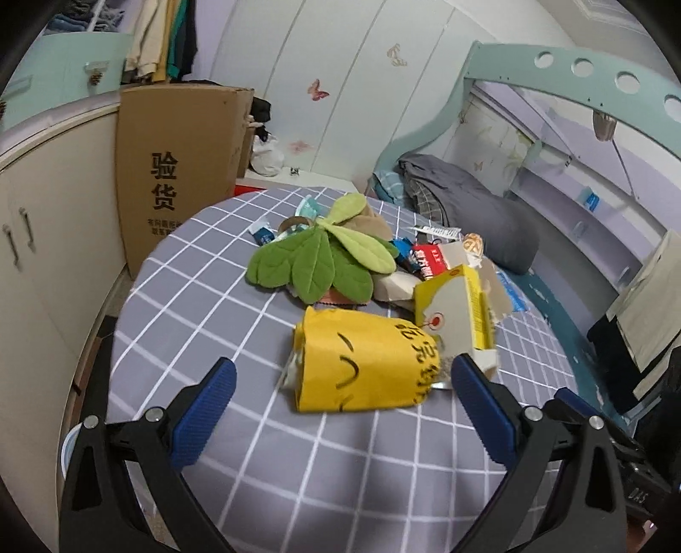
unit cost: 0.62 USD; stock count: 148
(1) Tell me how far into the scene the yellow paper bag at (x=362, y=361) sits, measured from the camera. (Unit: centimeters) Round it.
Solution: approx. 14 cm
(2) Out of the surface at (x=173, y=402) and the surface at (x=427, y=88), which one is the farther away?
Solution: the surface at (x=427, y=88)
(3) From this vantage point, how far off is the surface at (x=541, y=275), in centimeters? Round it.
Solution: approx. 148 cm
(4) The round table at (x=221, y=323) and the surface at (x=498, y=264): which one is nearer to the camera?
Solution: the round table at (x=221, y=323)
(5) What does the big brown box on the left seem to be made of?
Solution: Cardboard
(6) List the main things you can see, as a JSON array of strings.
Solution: ["yellow packet", "green leaves", "yellow and white box", "checked tablecloth", "cardboard box", "cabinet", "bed", "pillow", "shelves", "gripper fingers"]
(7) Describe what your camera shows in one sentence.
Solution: Two gripper fingers with blue pads reach toward a yellow crumpled packet on a round table with a grey and white checked cloth, with a pile of packaging and green leaves behind it and a bed and a cardboard box in the background.
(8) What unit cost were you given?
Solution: 0.62 USD
